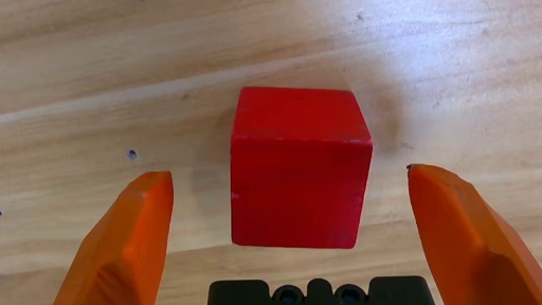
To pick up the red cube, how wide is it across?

about 3.9 cm

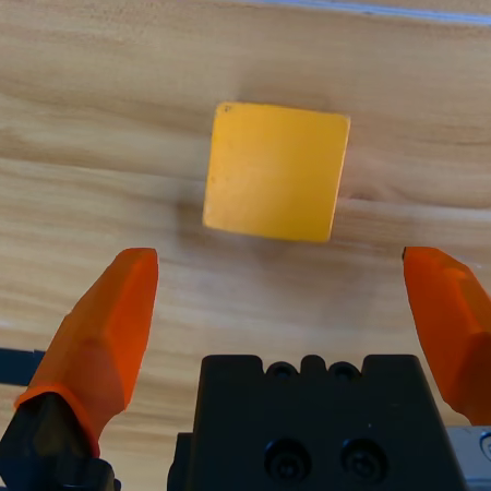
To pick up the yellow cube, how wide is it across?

about 3.9 cm

